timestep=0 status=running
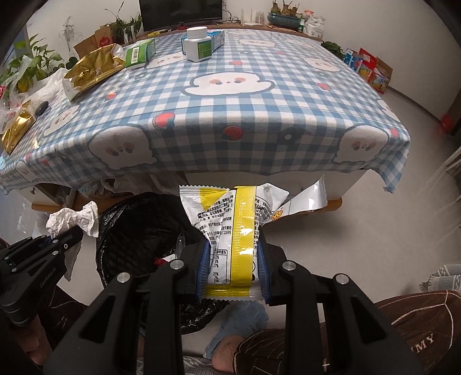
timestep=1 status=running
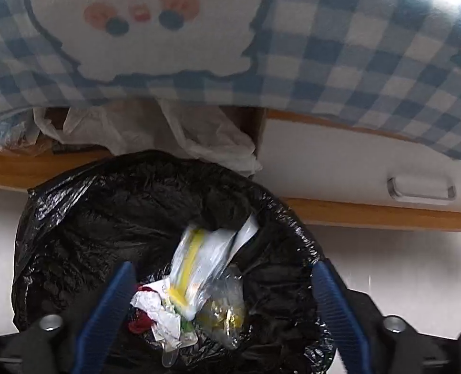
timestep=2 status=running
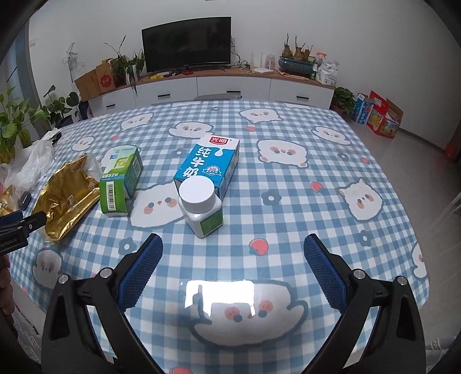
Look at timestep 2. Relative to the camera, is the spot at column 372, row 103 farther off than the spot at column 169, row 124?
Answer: yes
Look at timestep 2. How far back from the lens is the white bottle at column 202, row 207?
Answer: around 6.9 inches
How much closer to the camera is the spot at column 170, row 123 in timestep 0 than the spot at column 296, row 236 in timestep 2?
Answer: 1.6 inches
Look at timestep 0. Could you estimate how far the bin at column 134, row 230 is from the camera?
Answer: around 14.8 inches
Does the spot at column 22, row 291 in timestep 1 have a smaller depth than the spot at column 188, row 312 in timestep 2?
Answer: no
